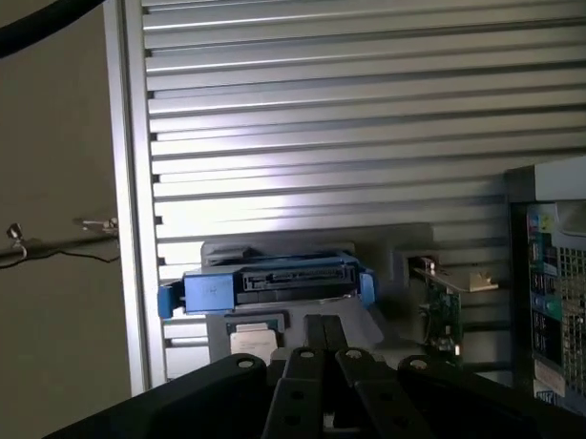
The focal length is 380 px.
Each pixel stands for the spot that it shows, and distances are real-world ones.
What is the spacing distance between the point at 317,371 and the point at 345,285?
107 mm

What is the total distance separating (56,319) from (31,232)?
316 mm

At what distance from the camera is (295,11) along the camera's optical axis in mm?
354

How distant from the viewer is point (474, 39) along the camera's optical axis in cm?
34.7

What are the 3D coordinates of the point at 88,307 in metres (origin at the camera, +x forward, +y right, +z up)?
(1.262, -0.694, -0.300)

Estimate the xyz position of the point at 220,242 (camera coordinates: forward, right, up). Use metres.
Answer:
(0.355, -0.068, -0.022)

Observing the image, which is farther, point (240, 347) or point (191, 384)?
point (240, 347)

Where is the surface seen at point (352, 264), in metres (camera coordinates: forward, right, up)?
(0.215, 0.034, -0.026)

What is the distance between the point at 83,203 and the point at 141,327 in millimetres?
1090

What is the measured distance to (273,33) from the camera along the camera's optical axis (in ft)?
1.16

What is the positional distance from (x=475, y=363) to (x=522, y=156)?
0.655ft

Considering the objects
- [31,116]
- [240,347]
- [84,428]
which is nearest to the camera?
[84,428]

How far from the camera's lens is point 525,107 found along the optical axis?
346 mm

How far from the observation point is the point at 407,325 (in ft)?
1.16

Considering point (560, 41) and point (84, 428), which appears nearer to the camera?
point (84, 428)

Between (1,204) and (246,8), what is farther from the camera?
(1,204)

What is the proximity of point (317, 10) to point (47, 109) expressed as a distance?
50.80 inches

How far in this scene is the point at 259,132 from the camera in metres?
0.36

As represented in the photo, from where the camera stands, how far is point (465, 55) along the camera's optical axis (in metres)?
0.35

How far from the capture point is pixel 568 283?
28.5 cm

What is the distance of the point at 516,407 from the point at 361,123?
30.2 cm

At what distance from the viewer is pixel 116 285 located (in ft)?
4.11

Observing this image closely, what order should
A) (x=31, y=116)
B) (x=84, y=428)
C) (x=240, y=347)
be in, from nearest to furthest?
(x=84, y=428), (x=240, y=347), (x=31, y=116)
